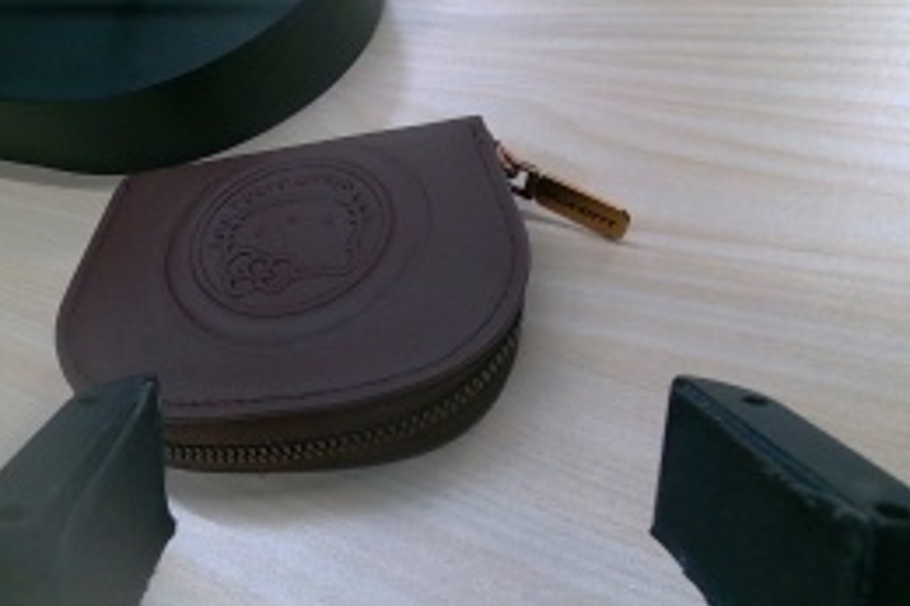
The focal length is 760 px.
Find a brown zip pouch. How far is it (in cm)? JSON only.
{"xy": [302, 274], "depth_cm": 16.9}
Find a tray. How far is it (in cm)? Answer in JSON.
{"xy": [92, 64], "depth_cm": 29.6}
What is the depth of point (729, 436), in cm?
8.3
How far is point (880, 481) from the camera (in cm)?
7.0
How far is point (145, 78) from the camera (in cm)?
28.0
